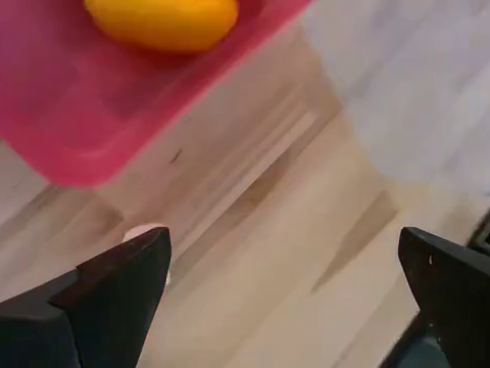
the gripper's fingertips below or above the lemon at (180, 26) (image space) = below
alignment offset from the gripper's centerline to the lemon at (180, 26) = left: 4.9cm and up: 7.5cm
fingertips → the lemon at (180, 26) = 12.3cm
